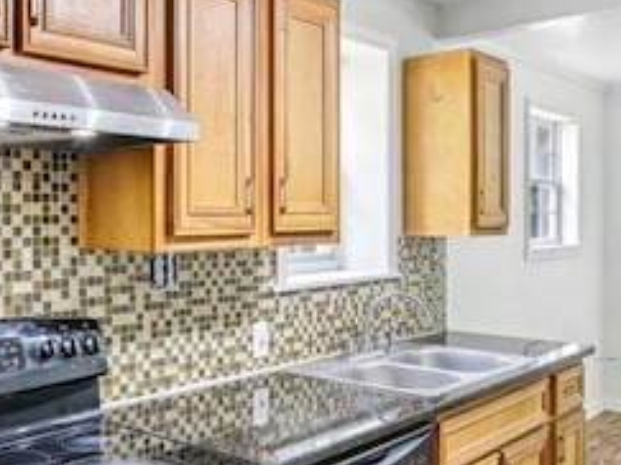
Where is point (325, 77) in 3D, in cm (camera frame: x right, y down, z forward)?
(4, -51, 261)

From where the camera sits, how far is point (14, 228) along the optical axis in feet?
6.56

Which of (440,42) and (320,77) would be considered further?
(440,42)

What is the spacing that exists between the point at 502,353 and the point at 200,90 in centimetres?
180

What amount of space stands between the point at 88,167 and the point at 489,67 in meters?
2.03

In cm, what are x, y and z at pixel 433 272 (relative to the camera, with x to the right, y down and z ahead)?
(56, 18, 384)

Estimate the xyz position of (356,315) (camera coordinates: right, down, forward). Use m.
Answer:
(0.17, 0.34, 3.32)

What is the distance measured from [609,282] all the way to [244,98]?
15.6ft

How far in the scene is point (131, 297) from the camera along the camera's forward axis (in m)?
2.32

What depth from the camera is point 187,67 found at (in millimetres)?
2088

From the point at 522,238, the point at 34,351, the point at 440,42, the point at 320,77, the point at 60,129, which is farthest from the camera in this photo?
the point at 522,238

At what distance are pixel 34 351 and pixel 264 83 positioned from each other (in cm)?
102

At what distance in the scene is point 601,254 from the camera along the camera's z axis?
6280 mm

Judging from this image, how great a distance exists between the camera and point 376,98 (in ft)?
11.5

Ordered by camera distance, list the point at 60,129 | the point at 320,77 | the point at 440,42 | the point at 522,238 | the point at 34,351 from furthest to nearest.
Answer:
the point at 522,238 → the point at 440,42 → the point at 320,77 → the point at 34,351 → the point at 60,129

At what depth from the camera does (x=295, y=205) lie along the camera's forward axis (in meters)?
2.49

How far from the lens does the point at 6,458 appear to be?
1.79 metres

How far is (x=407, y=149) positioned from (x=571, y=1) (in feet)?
3.16

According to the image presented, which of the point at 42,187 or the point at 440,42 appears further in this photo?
the point at 440,42

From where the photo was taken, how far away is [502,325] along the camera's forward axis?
4689mm

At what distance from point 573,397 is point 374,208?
1.11 meters

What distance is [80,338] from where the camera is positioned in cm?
206
